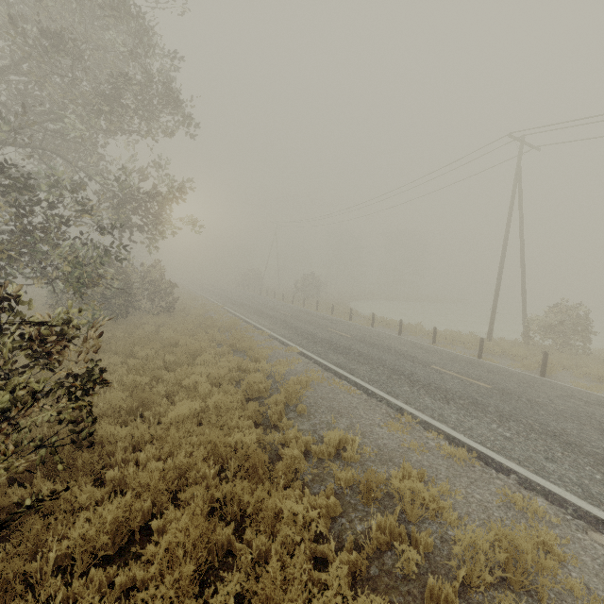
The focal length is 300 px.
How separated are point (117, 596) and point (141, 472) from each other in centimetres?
156

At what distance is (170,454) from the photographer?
5.68 meters

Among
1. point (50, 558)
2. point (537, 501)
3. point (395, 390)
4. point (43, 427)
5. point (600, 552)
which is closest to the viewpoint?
point (50, 558)

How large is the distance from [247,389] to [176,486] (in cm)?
347

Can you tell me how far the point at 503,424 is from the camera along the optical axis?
23.9 ft

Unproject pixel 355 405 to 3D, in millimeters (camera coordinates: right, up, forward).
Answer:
(1473, -2855, 8344)

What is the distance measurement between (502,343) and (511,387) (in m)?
7.43

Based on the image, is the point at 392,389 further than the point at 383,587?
Yes

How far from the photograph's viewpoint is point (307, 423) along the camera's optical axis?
7.19 m

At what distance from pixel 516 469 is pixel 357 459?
9.74 ft

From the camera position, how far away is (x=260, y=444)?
6.45 m

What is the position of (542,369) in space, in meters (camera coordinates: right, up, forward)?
(9.61, -2.70, 12.08)

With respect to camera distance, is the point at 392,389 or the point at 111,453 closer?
the point at 111,453

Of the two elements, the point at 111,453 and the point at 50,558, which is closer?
the point at 50,558

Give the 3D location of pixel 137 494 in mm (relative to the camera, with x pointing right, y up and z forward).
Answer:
(-2497, -2911, 4578)

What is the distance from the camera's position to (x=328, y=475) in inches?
213

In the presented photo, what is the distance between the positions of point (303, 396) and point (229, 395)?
1886 millimetres

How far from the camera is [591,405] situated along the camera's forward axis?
8.80 meters

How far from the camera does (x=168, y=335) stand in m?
13.9

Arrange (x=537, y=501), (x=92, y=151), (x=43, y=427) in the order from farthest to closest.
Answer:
(x=92, y=151)
(x=43, y=427)
(x=537, y=501)

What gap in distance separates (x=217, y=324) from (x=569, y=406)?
50.0 ft
